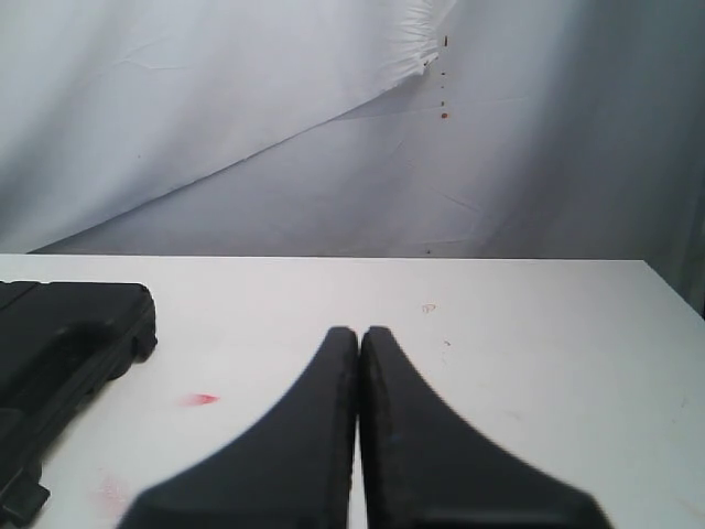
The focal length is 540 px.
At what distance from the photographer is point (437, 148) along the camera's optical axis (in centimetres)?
95.6

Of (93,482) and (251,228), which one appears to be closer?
(93,482)

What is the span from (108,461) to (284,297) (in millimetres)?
267

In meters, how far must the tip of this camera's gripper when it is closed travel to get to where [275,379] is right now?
0.381

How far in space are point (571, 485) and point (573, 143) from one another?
0.696 metres

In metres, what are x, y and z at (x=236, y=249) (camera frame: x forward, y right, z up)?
(1.065, -0.226, -0.015)

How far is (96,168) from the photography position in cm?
97.9

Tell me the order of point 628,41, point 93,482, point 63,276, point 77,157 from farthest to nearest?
point 77,157, point 628,41, point 63,276, point 93,482

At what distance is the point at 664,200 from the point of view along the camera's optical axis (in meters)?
0.970

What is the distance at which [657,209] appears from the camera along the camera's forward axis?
3.213 ft

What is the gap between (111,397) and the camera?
1.524 feet

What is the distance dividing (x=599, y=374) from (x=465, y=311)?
0.483 feet

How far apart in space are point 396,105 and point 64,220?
658 millimetres

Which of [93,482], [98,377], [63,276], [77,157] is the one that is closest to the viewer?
[93,482]

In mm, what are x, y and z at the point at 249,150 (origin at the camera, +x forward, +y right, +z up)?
(957, -179, 162)

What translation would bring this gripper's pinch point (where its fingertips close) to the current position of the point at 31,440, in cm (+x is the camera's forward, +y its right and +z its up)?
(22.5, -20.3, -9.1)

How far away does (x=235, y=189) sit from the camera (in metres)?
1.002

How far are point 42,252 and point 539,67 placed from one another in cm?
97.0

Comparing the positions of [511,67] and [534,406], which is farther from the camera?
[511,67]

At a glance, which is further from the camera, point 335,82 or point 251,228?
point 251,228

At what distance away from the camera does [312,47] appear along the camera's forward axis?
0.875 metres

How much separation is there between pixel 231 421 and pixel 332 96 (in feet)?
2.017

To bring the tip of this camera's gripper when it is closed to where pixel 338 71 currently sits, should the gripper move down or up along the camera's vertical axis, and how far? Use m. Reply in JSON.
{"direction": "up", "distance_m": 0.313}

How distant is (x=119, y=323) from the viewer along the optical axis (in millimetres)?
479

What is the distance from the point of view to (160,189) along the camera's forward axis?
99.8cm

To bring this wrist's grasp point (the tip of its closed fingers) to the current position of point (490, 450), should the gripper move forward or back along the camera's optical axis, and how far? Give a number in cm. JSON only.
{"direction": "back", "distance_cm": 5.0}

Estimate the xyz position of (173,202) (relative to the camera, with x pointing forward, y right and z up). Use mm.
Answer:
(1019, -333, 75)
